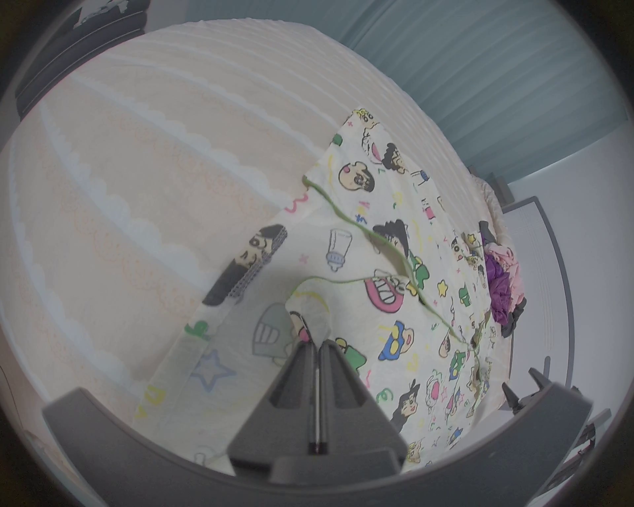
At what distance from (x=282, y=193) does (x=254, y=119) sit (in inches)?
3.53

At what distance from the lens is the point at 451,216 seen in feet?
1.050

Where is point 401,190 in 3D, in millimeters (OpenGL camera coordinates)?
(116, 85, -210)

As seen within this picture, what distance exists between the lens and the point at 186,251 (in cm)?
8.7

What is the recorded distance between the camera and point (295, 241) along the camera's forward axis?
0.121 m

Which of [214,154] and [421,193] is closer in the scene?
[214,154]

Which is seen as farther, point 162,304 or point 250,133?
point 250,133

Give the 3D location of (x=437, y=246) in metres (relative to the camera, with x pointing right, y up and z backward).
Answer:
(0.183, 0.011, -0.226)

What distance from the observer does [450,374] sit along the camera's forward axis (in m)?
0.178

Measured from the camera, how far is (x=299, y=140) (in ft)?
0.502

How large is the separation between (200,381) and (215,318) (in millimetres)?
36

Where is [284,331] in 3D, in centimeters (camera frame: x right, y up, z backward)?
(-1.9, -4.7, -9.8)

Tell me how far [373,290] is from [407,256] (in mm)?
56

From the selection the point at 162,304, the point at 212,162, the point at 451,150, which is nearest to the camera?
the point at 162,304

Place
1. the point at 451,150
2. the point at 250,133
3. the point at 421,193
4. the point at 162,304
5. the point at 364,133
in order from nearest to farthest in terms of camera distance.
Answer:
the point at 162,304, the point at 250,133, the point at 364,133, the point at 421,193, the point at 451,150

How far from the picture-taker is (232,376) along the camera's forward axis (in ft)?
0.248

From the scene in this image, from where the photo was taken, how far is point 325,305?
0.108 meters

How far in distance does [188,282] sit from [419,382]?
234 millimetres

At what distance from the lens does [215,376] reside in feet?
0.234

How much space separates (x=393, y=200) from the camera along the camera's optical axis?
0.187 m

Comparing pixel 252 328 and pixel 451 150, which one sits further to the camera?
pixel 451 150

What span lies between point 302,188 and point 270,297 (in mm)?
91

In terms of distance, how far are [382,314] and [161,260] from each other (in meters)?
0.155
